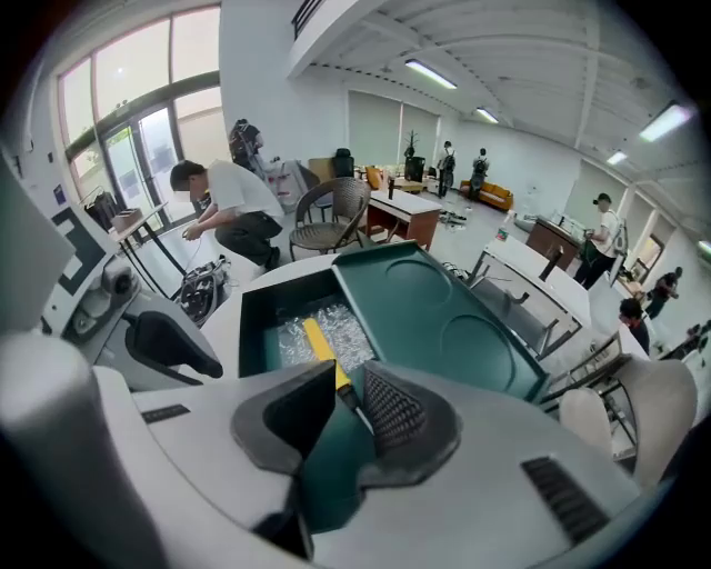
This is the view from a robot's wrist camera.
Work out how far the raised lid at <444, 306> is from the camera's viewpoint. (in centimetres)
About 16.6cm
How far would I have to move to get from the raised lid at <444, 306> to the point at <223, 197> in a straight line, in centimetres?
About 123.9cm
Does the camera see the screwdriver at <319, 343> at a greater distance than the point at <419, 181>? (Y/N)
N
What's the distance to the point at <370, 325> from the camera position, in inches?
About 5.9in
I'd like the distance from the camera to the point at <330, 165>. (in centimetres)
About 325.7cm
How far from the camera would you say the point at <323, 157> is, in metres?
About 3.087m
